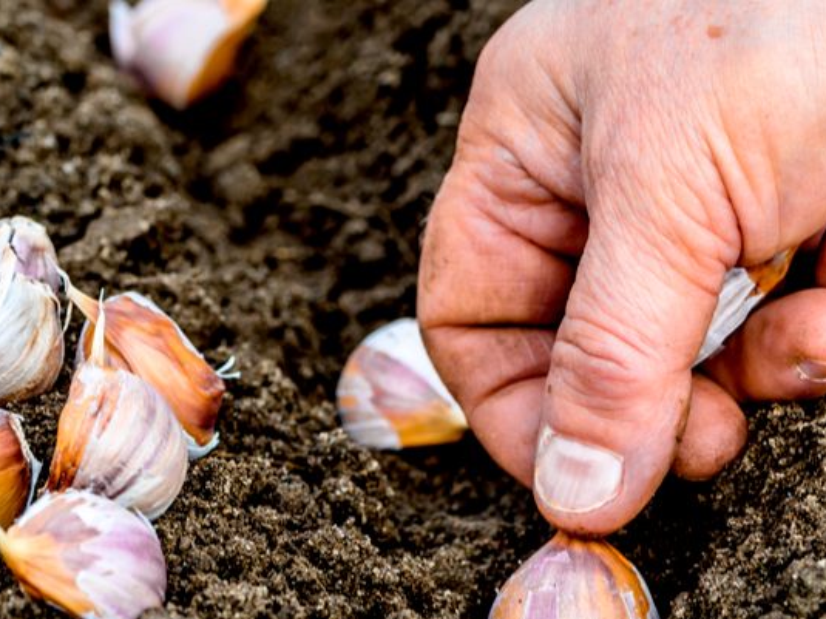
Is the garlic clove at pixel (118, 437) more than 20 centimetres from where the picture was taken?
=> Yes.
Is pixel (450, 468) more than 100 centimetres from where the picture was taken?
=> No.
Is pixel (635, 417) more than 20 centimetres from where the picture was taken?
=> Yes.
Is pixel (761, 490) more than 20 centimetres from where the picture was taken?
=> Yes.
